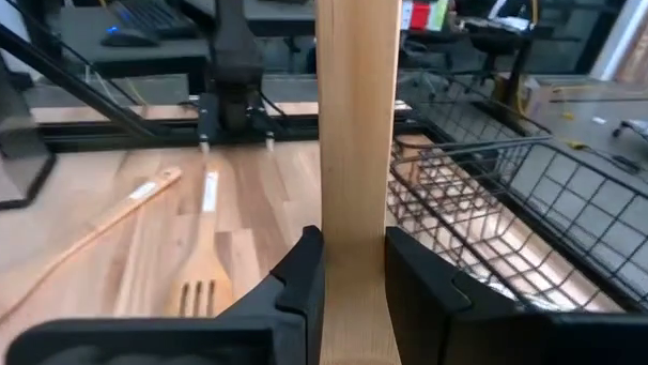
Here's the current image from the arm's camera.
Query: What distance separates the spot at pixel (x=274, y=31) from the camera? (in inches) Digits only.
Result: 37.9
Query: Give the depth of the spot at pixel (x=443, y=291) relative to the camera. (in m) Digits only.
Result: 0.066
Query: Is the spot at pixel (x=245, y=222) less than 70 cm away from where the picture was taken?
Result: Yes.
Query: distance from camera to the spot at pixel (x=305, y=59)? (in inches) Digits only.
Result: 141.2
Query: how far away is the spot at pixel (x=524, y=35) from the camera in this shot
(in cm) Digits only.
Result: 256.2
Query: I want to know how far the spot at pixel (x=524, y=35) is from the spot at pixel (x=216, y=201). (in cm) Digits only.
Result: 289.4
